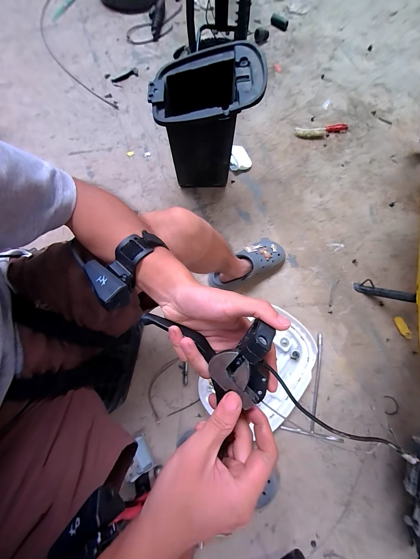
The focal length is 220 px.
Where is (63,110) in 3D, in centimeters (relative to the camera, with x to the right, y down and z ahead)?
(-61.2, -71.4, 91.8)

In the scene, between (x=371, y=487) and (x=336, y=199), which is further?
(x=336, y=199)

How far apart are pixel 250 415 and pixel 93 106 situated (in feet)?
4.095

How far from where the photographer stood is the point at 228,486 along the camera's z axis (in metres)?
0.178

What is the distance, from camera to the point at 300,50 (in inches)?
38.85

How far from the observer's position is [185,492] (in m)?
0.178

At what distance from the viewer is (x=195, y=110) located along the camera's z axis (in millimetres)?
536

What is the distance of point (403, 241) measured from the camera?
756 millimetres

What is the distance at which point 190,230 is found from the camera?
1.085 ft

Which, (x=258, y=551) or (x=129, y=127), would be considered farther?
(x=129, y=127)

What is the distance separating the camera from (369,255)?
0.750m

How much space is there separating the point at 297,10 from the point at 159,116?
3.863ft

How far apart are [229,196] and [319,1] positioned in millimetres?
1330

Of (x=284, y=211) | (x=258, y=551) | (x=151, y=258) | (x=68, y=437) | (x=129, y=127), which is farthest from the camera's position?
(x=129, y=127)

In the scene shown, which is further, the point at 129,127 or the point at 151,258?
the point at 129,127

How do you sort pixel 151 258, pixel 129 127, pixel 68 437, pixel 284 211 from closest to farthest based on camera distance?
pixel 151 258
pixel 68 437
pixel 284 211
pixel 129 127

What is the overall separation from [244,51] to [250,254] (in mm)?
525

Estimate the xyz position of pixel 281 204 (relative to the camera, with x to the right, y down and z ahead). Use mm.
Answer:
(277, -290, 808)

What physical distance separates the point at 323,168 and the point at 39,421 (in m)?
1.093

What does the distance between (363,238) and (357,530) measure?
2.742 feet

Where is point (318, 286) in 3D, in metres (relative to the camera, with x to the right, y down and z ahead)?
(0.373, 0.020, 0.732)

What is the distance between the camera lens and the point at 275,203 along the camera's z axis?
2.661 ft

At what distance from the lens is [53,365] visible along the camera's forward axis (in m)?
0.373
